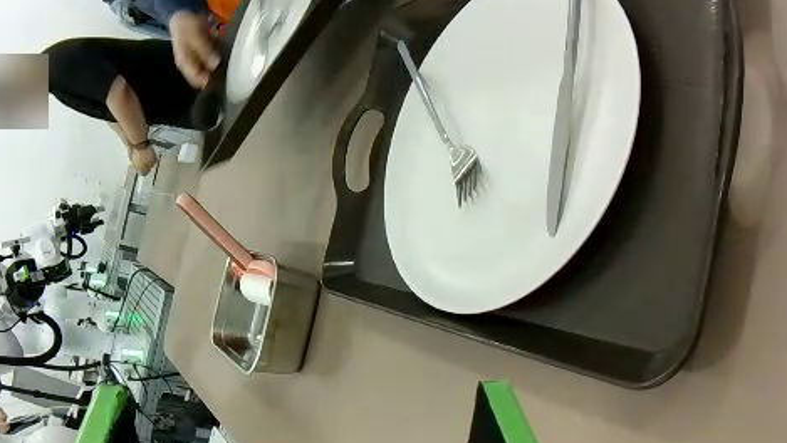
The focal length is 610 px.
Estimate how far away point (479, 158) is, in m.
0.439
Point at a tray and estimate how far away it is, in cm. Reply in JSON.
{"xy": [620, 317], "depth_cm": 30.5}
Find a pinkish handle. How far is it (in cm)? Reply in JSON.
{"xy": [187, 200], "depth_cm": 65.4}
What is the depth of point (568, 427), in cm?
32.1
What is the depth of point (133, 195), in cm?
409.9
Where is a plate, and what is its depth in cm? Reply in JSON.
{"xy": [470, 259], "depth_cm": 41.8}
